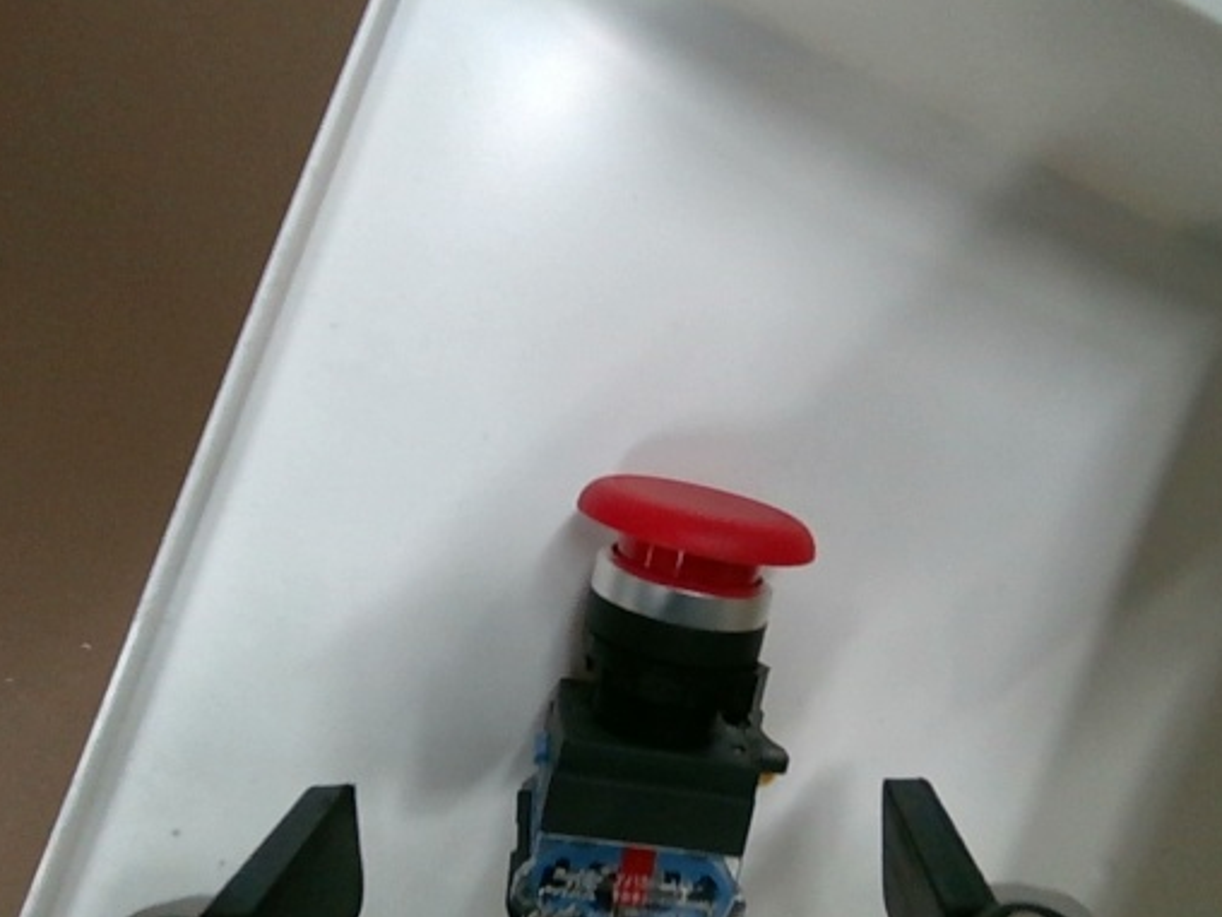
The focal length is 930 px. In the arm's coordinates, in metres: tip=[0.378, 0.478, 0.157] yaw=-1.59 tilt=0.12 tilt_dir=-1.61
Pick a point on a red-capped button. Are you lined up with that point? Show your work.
Red-capped button: at (657, 703)
Going straight down, the gripper lands at: (619, 802)
Error right in the image ≈ 0.006 m
Error up in the image ≈ 0.025 m
Image right, in the arm's axes = (cos(yaw), sin(yaw)) = (cos(-1.59), sin(-1.59)) = (-0.019, -1.000)
Image up, in the arm's axes = (-sin(yaw), cos(yaw)) = (1.000, -0.019)
Move = error right × image right + error up × image up = 0.006 × (-0.019, -1.000) + 0.025 × (1.000, -0.019) = (0.025, -0.006) m
Goal = tip + move = (0.378, 0.478) + (0.025, -0.006) = (0.403, 0.472) m
Length of the move = √(0.025² + (-0.006)²) = 0.026 m
Lined up (within 0.02 m)? 0.026 ≥ 0.02, so no
